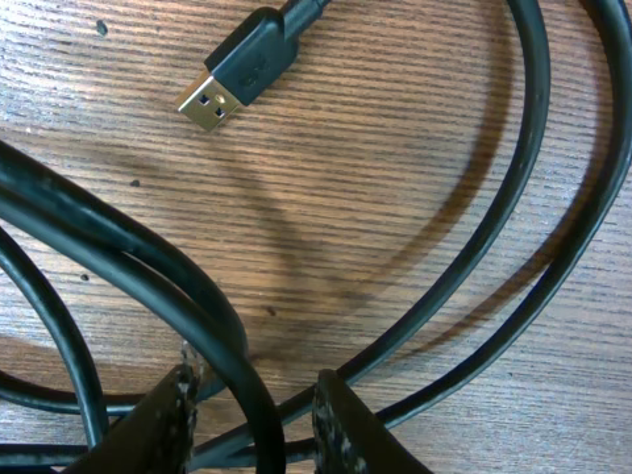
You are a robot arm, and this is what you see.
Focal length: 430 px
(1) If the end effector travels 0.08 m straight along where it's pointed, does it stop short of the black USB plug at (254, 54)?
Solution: no
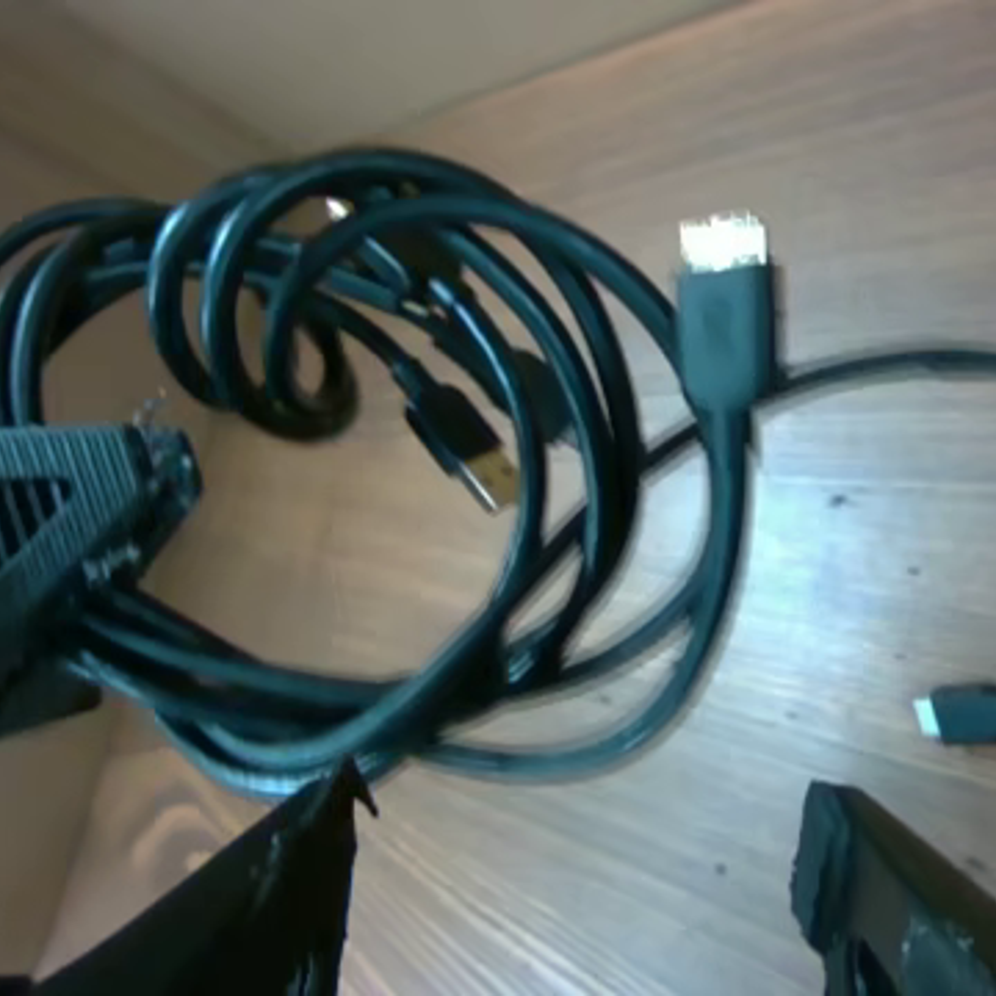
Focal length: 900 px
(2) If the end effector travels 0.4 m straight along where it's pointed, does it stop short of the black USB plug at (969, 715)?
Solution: no
